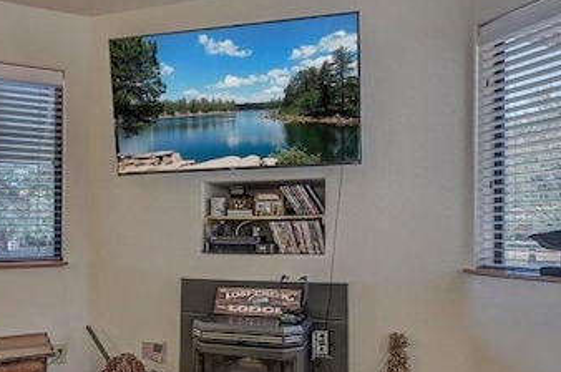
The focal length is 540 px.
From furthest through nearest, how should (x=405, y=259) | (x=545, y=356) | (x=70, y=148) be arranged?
(x=70, y=148), (x=405, y=259), (x=545, y=356)

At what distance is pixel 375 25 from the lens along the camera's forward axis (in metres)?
2.95

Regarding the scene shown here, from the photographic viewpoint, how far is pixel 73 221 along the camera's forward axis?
3.36 meters

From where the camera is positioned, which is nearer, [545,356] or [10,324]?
[545,356]

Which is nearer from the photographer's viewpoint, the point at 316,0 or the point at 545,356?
the point at 545,356

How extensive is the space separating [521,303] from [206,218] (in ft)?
5.62

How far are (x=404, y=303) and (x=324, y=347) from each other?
1.60ft

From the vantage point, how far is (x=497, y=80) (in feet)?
8.88

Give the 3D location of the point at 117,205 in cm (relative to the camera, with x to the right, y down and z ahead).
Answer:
(-105, 12, 335)

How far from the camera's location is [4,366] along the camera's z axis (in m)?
2.57

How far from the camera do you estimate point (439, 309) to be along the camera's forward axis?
2.80 meters

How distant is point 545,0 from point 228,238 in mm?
1966

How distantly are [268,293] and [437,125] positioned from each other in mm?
1276

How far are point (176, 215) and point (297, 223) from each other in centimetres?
75

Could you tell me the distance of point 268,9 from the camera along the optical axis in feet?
10.2

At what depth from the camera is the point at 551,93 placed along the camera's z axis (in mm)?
2456

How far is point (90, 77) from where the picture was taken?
135 inches

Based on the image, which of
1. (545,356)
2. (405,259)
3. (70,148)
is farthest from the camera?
(70,148)

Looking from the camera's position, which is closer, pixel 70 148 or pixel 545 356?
pixel 545 356

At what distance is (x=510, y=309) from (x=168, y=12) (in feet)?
8.24

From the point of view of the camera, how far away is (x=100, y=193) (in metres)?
3.39

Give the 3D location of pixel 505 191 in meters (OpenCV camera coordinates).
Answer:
(1.07, 0.03, 2.67)

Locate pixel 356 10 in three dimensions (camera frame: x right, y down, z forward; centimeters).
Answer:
(40, -95, 297)
